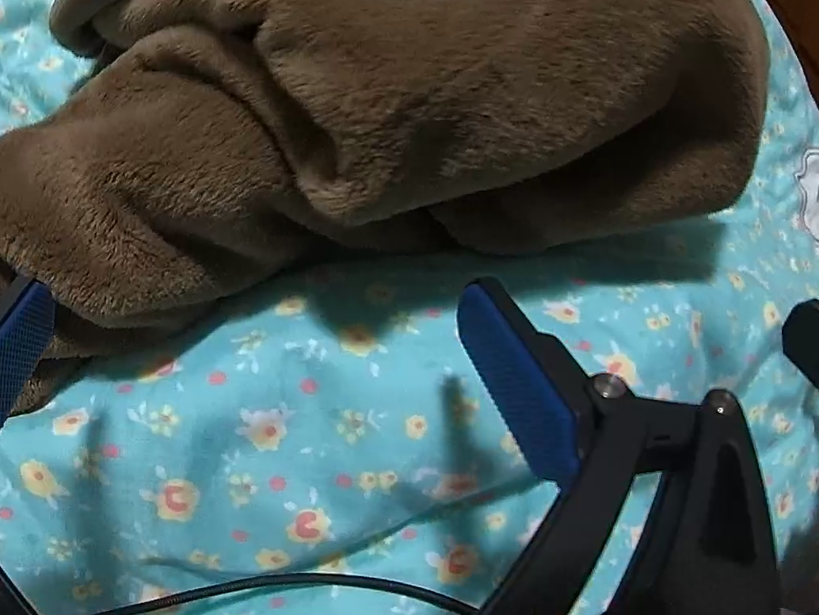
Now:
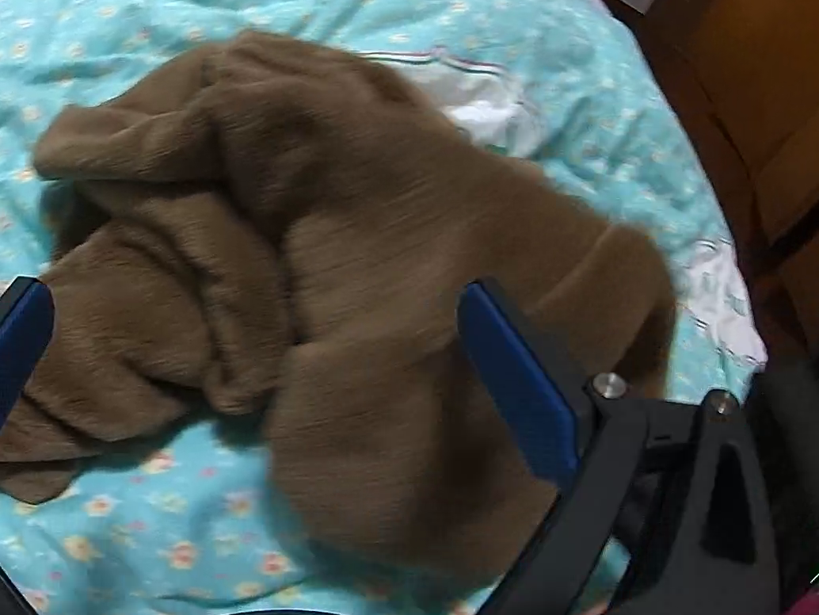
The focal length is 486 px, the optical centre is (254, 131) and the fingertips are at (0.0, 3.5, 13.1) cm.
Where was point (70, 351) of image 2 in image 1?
[53, 193]
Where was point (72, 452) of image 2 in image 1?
[61, 348]
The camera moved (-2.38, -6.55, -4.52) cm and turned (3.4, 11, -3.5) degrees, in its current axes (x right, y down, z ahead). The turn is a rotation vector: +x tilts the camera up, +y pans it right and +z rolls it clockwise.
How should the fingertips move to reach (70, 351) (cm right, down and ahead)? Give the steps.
Same point in image 1: (53, 193)
Lens distortion: large, but it mostly cancels out here
Without the rotation = (53, 193) rotated by (-3.4, -11, 3.5) degrees = (-75, 214)
Shift in x = -75 − 70 = -145 px
Pixels from centre = -75 − 254 = -329 px
Depth = (focal length × move right − pixels from centre × move ahead) / shift = (486 × (-2.38) − (-329) × (-4.52)) / (-145) = (-1156.68 − 1487.08) / (-145) = -2643.76 / (-145) = 18.2 cm
Right of the camera ≈ -7.9 cm
Down from the camera ≈ 9.4 cm
Offset = (right, down, depth) − fingertips = (-7.9, 9.4, 18.2) − (0.0, 3.5, 13.1) = (-7.9, 5.9, 5.1) cm
Would the fingertips close on that exact spot? no
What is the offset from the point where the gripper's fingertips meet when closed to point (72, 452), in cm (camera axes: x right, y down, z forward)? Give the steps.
Same point in image 1: (61, 348)
Lens distortion: large, but it mostly cancels out here
Without the rotation = (61, 348) rotated by (-3.4, -11, 3.5) degrees = (-82, 393)
Shift in x = -82 − 72 = -154 px
Pixels from centre = -82 − 254 = -336 px
Depth = (focal length × move right − pixels from centre × move ahead) / shift = (486 × (-2.38) − (-336) × (-4.52)) / (-154) = (-1156.68 − 1518.72) / (-154) = -2675.4 / (-154) = 17.4 cm
Right of the camera ≈ -8.3 cm
Down from the camera ≈ 14.6 cm
Offset = (right, down, depth) − fingertips = (-8.3, 14.6, 17.4) − (0.0, 3.5, 13.1) = (-8.3, 11.1, 4.3) cm
Would the fingertips close on that exact spot? no
